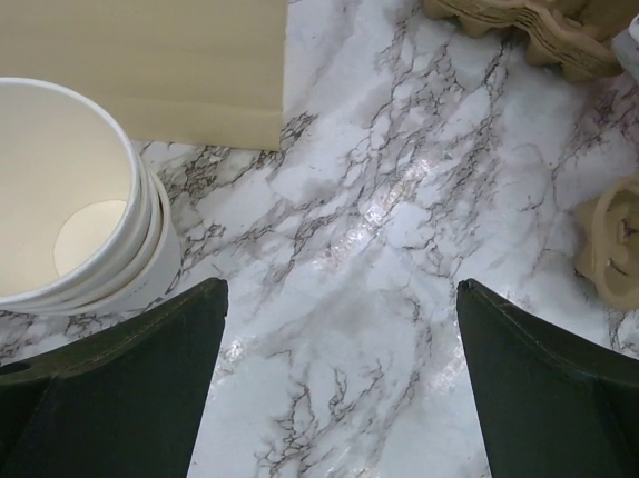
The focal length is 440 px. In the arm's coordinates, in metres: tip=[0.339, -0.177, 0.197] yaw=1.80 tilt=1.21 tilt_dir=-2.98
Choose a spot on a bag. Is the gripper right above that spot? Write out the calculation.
Bag: pixel (174, 45)
Spot straight below the gripper: (308, 339)
Error right in the image ≈ -0.085 m
Error up in the image ≈ 0.145 m
Image right, in the arm's axes = (cos(yaw), sin(yaw)) = (cos(1.80), sin(1.80)) = (-0.227, 0.974)
Image up, in the arm's axes = (-sin(yaw), cos(yaw)) = (-0.974, -0.227)
Move = error right × image right + error up × image up = -0.085 × (-0.227, 0.974) + 0.145 × (-0.974, -0.227) = (-0.122, -0.116) m
Target = tip + move = (0.339, -0.177) + (-0.122, -0.116) = (0.217, -0.293) m
Distance to move = √((-0.122)² + (-0.116)²) = 0.168 m
Lined up (within 0.02 m)? 0.168 ≥ 0.02, so no
